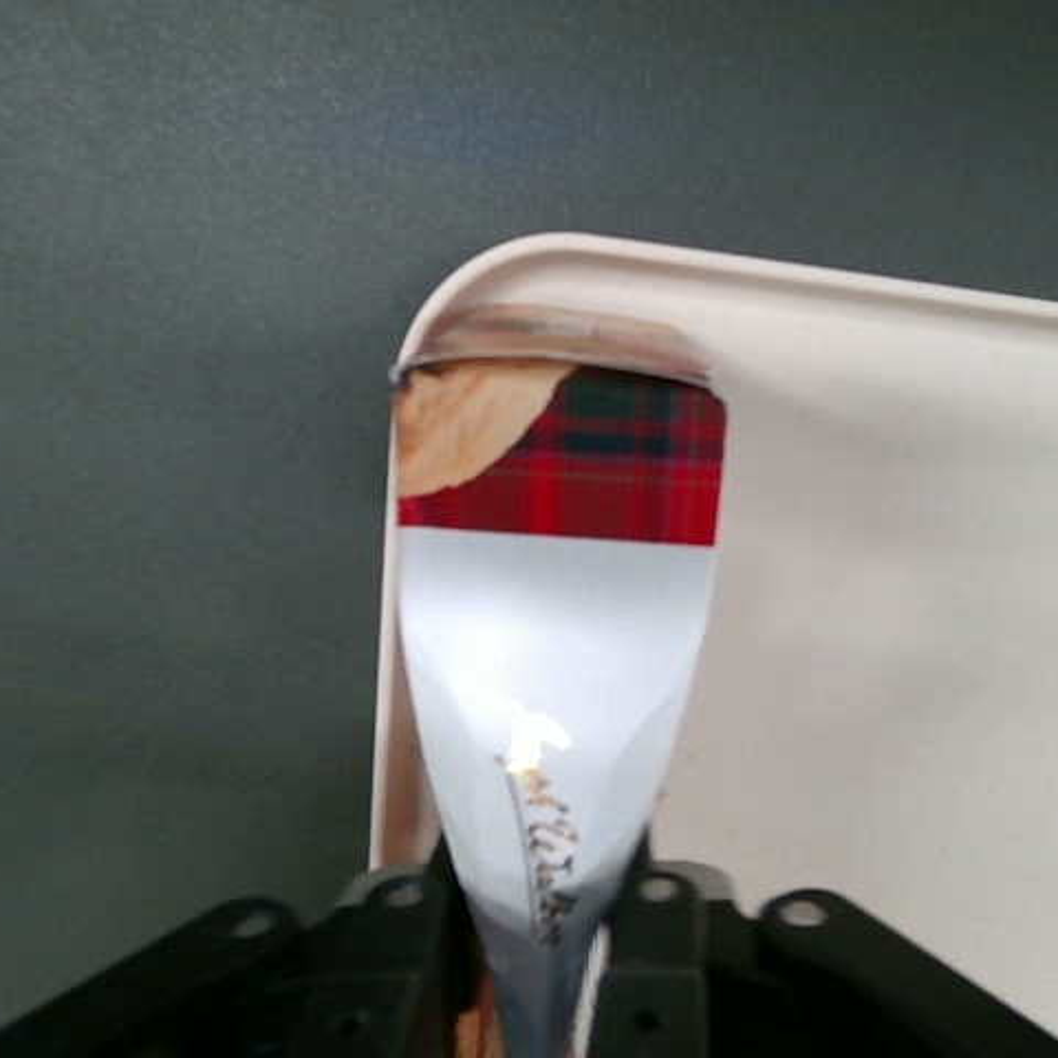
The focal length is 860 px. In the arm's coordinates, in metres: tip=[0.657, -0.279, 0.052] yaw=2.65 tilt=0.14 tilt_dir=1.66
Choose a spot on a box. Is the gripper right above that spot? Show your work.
Box: at (558, 598)
Where the gripper would land: (542, 814)
Error right in the picture ≈ 0.004 m
Error up in the picture ≈ 0.054 m
Picture right, in the arm's axes = (cos(yaw), sin(yaw)) = (cos(2.65), sin(2.65)) = (-0.882, 0.472)
Picture up, in the arm's axes = (-sin(yaw), cos(yaw)) = (-0.472, -0.882)
Move = error right × picture right + error up × picture up = 0.004 × (-0.882, 0.472) + 0.054 × (-0.472, -0.882) = (-0.029, -0.046) m
Goal = tip + move = (0.657, -0.279) + (-0.029, -0.046) = (0.628, -0.325) m
Length of the move = √((-0.029)² + (-0.046)²) = 0.054 m
Lined up (within 0.02 m)? 0.054 ≥ 0.02, so no
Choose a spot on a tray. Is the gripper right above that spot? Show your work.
Tray: at (997, 664)
Where the gripper would land: (542, 814)
Error right in the picture ≈ 0.113 m
Error up in the picture ≈ 0.006 m
Picture right, in the arm's axes = (cos(yaw), sin(yaw)) = (cos(2.65), sin(2.65)) = (-0.882, 0.472)
Picture up, in the arm's axes = (-sin(yaw), cos(yaw)) = (-0.472, -0.882)
Move = error right × picture right + error up × picture up = 0.113 × (-0.882, 0.472) + 0.006 × (-0.472, -0.882) = (-0.102, 0.048) m
Goal = tip + move = (0.657, -0.279) + (-0.102, 0.048) = (0.555, -0.231) m
Length of the move = √((-0.102)² + 0.048²) = 0.113 m
Lined up (within 0.02 m)? 0.113 ≥ 0.02, so no
